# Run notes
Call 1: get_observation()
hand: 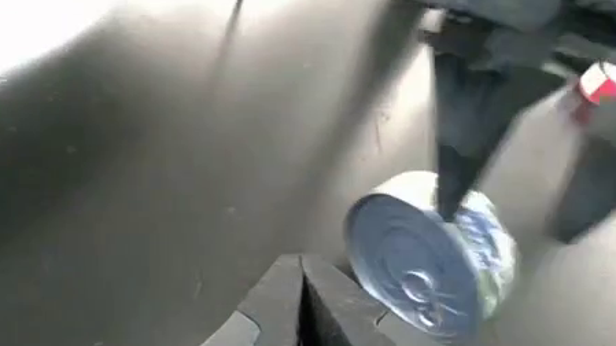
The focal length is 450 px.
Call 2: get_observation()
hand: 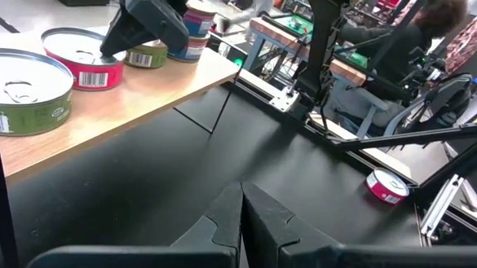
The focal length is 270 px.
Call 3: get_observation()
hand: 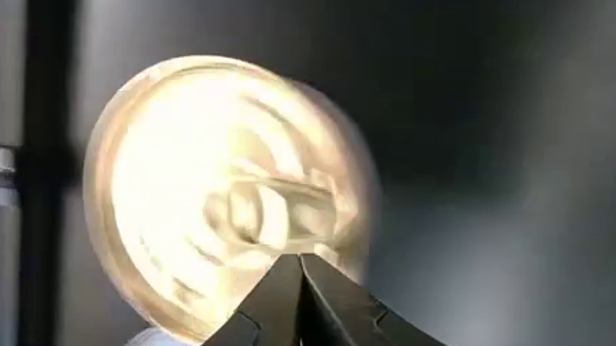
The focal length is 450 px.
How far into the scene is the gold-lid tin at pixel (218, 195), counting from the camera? The camera is 118 mm from the gold-lid tin at pixel (218, 195).
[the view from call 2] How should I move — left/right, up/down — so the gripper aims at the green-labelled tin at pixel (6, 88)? Just 172 mm to the left and 31 mm up.
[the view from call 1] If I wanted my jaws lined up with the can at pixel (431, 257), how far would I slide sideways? Close to 68 mm to the right.
